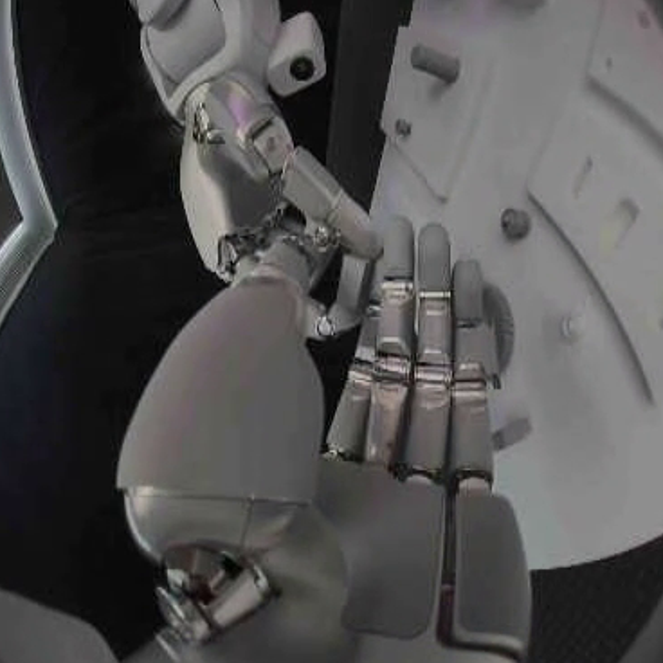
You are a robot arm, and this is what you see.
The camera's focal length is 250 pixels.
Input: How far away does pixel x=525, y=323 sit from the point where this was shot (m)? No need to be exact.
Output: 0.13m
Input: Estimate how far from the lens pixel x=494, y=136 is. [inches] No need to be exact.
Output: 5in
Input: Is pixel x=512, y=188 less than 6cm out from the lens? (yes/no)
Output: No
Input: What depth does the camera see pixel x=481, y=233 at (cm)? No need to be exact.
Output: 16cm
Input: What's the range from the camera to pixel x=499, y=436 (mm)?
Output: 125mm
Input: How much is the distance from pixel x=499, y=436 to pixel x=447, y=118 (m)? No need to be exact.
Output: 0.19m
